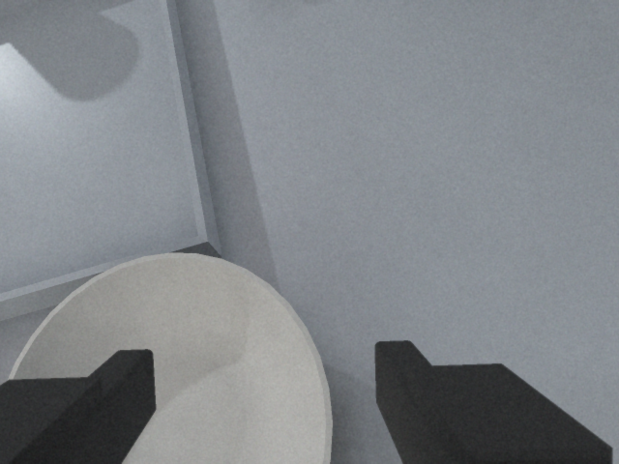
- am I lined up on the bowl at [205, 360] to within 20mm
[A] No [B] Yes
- [A]
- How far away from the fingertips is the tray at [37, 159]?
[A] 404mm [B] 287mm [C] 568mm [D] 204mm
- [B]
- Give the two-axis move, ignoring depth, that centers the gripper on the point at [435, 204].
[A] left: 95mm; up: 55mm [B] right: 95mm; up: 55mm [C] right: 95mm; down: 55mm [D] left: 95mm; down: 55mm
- [B]
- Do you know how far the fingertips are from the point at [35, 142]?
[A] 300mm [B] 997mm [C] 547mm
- [A]
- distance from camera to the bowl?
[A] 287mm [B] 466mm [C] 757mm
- [A]
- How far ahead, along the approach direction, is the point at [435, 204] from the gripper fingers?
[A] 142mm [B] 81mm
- [A]
